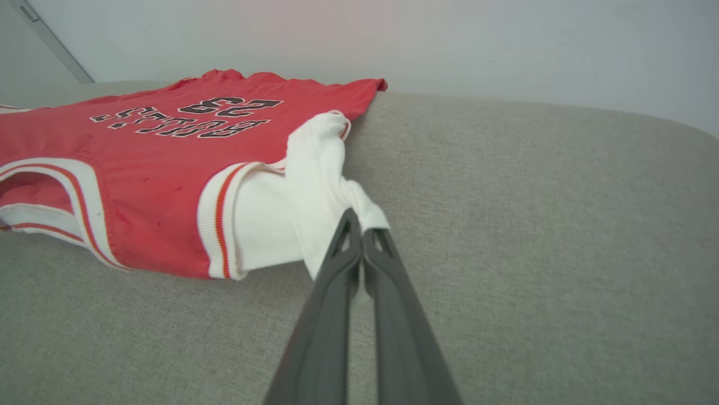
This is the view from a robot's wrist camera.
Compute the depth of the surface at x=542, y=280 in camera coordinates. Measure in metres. 0.190 m.
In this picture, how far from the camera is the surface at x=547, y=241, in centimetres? 20.7 cm.
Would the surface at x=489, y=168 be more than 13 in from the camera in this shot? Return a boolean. False
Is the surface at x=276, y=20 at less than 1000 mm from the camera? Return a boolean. True
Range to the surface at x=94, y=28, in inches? 23.6 in.
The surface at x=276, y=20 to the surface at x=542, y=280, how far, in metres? 0.555 m.
